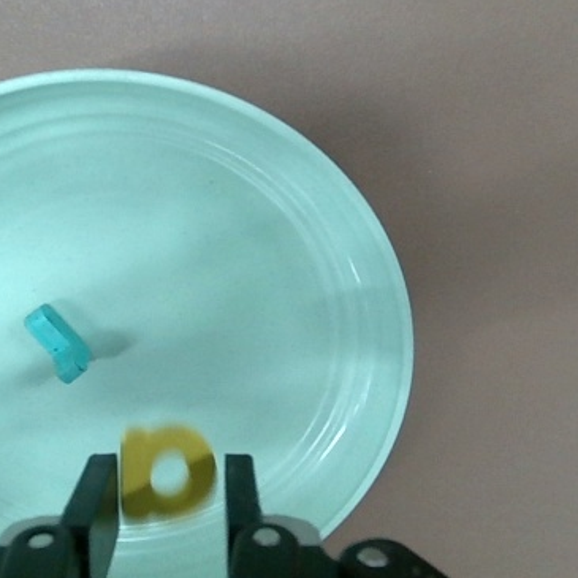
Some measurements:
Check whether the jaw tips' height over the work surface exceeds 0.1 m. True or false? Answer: False.
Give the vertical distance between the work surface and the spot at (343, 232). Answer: Its height is 0.017 m.
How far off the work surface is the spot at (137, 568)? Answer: It's 0.018 m up.
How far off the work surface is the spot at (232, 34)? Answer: Its height is 0.000 m.
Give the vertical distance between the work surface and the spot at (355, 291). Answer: Its height is 0.015 m.
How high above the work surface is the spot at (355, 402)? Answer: Its height is 0.017 m.
